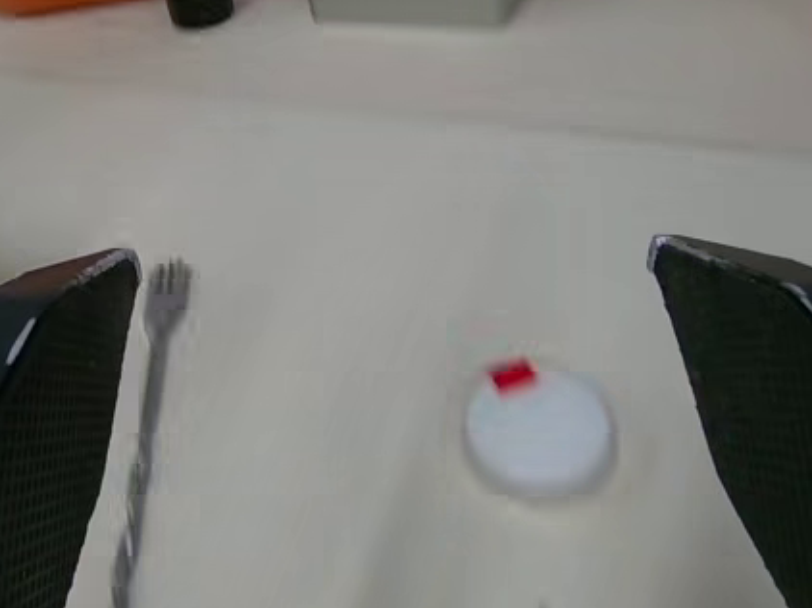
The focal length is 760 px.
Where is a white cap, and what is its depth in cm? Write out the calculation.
Location: (539, 424)
Opposite edges: (466, 430), (614, 430)
Size in the image = 614 − 466 = 148 px
Physical size ≈ 3.8 cm
Distance = focal length × physical size ÷ size in the image = 760 × 3.8 ÷ 148 = 19.5 cm
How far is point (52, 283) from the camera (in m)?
0.080
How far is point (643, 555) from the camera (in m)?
0.176
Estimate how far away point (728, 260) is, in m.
0.086
